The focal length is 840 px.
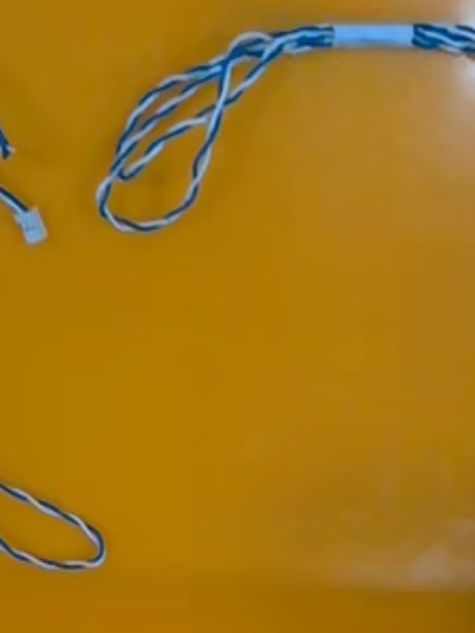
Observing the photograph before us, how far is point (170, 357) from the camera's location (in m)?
0.23

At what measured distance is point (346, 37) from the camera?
211 mm

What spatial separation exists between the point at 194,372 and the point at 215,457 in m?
0.03

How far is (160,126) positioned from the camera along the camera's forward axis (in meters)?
0.21

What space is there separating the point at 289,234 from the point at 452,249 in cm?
4.5

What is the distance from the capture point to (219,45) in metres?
0.21

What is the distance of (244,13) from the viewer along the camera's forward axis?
21.0 centimetres

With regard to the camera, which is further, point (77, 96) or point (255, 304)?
point (255, 304)

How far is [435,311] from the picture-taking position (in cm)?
23.9

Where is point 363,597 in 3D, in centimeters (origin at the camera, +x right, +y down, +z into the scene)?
(3.9, 8.7, 26.0)

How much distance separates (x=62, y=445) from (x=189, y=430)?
0.118 feet

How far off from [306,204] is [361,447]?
0.237 ft

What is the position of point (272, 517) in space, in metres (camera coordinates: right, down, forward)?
(0.010, 0.059, 0.247)

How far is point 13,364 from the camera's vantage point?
0.729 ft

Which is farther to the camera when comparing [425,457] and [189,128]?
[425,457]

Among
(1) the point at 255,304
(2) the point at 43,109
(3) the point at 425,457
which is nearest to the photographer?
(2) the point at 43,109

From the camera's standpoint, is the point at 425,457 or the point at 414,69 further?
the point at 425,457

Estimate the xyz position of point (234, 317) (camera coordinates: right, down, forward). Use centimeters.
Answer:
(-0.1, 0.0, 22.9)

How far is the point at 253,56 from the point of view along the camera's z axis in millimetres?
208

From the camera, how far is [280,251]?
22.7cm

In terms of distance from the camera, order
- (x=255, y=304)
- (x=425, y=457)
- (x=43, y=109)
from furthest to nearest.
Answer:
(x=425, y=457), (x=255, y=304), (x=43, y=109)

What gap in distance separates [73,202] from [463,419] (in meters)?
0.13

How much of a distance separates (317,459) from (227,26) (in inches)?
4.72
